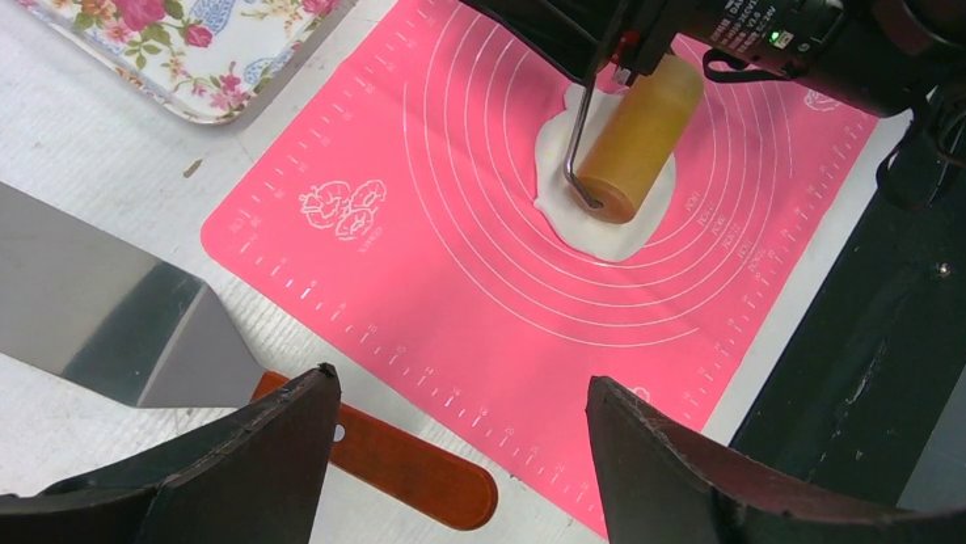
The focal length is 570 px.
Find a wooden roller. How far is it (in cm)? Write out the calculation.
Position in the image: (631, 151)
Edges: (610, 121), (668, 156)
Span in pixels = sqrt((668 - 610)^2 + (156 - 121)^2) = 68 px
Physical span: about 3.8 cm
Depth = focal length * physical span / span in pixels = 570 * 3.8 / 68 = 31.9 cm
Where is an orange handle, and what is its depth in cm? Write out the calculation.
Position in the image: (414, 471)
Edges: (343, 436), (493, 511)
Span in pixels = sqrt((493 - 343)^2 + (511 - 436)^2) = 168 px
Physical span: about 6.8 cm
Depth = focal length * physical span / span in pixels = 570 * 6.8 / 168 = 23.1 cm
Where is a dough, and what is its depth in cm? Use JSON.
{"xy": [607, 241], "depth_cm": 34.3}
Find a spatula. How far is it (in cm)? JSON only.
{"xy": [47, 291], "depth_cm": 26.9}
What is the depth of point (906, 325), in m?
0.399
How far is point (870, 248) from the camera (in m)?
0.397
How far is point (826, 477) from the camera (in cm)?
37.3
